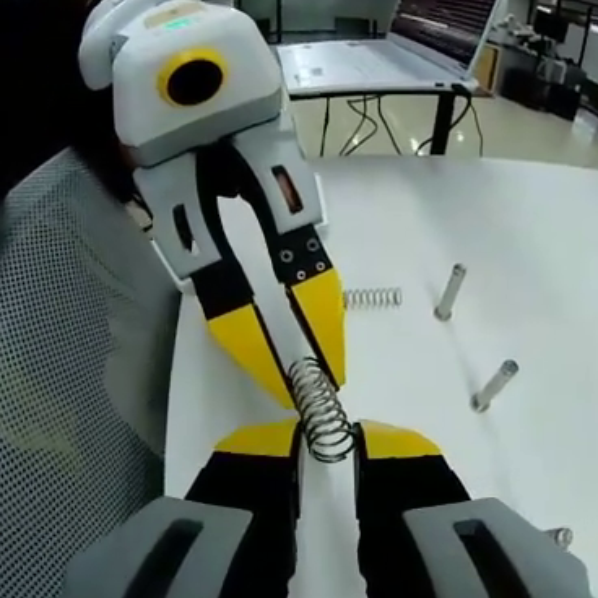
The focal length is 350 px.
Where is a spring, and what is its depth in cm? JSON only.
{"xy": [325, 421], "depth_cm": 11.4}
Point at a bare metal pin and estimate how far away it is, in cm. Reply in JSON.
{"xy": [444, 311], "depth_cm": 29.2}
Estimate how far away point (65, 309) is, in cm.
19.3
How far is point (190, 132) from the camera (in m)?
0.14
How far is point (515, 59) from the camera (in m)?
3.61
